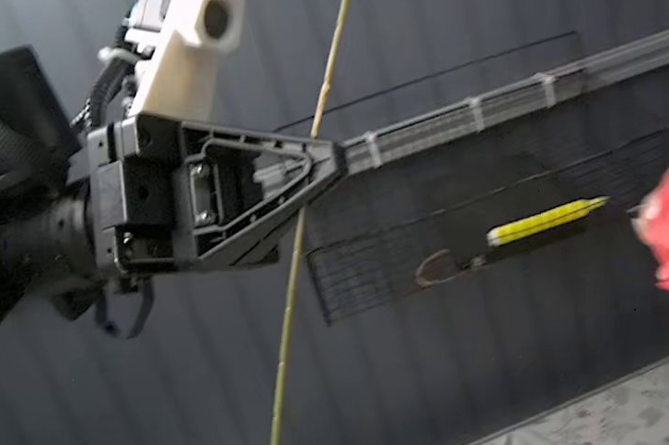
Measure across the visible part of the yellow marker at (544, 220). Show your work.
Real size ≈ 12.8 cm
Opposite edges: (487, 240), (608, 200)
Size in pixels = sqrt((608 - 487)^2 + (240 - 200)^2) = 127 px
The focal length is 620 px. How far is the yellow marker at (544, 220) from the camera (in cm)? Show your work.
Distance = focal length * real size / size in pixels = 620 * 12.8 / 127 = 62.5 cm
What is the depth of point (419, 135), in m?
0.70
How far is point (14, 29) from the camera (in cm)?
60.9
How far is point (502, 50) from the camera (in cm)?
71.9
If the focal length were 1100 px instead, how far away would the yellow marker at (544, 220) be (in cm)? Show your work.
Distance = focal length * real size / size in pixels = 1100 * 12.8 / 127 = 110.9 cm
